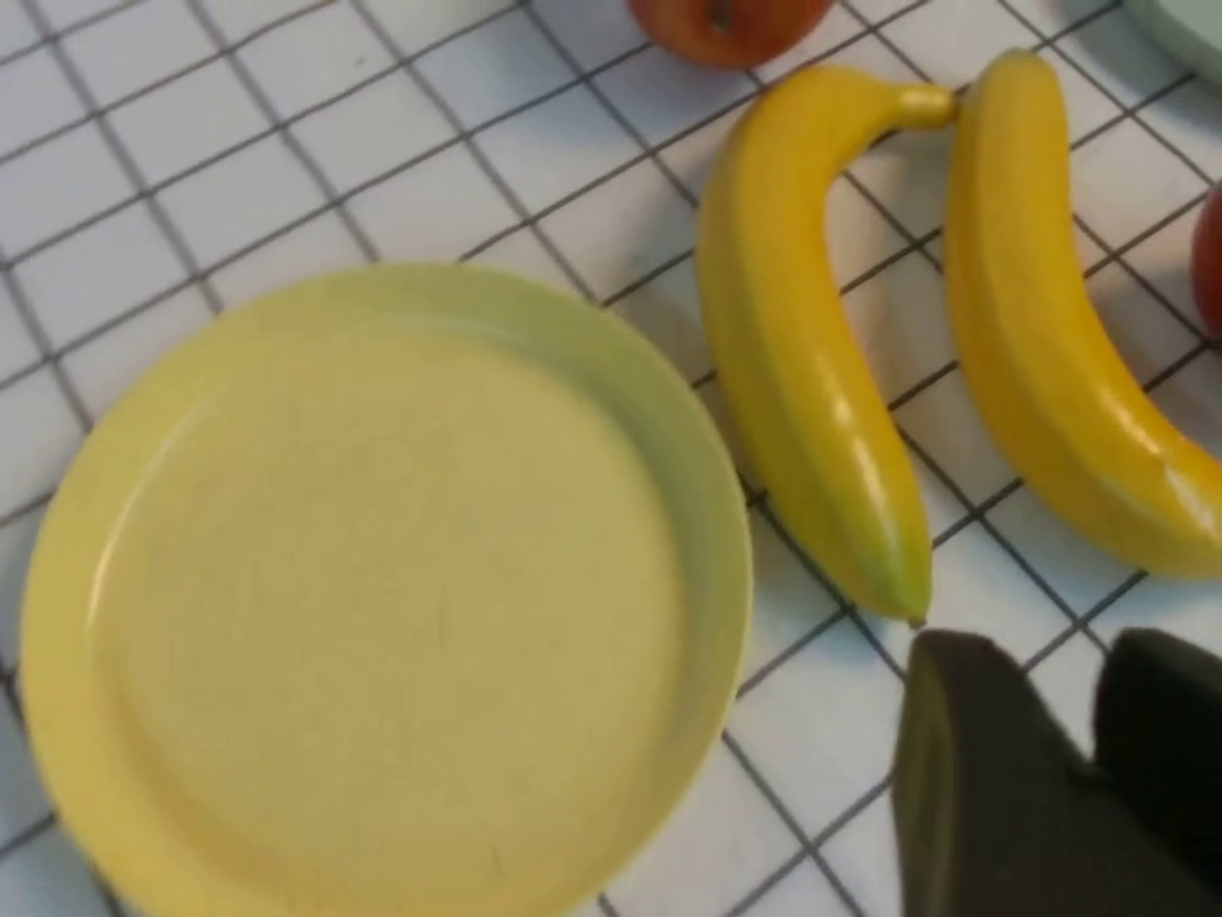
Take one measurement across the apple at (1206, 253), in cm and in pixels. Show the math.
Actual size: about 3.7 cm
Endpoints: (1206, 197), (1206, 327)
Size in the image = 327 - 197 = 130 px
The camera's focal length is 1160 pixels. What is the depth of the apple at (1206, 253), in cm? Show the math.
Depth = focal length * actual size / size in the image = 1160 * 3.7 / 130 = 33.0 cm
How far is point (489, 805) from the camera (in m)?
0.293
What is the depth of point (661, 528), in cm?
32.2
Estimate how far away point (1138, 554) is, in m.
0.306
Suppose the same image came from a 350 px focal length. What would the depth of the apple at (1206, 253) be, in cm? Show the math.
Depth = focal length * actual size / size in the image = 350 * 3.7 / 130 = 10.0 cm
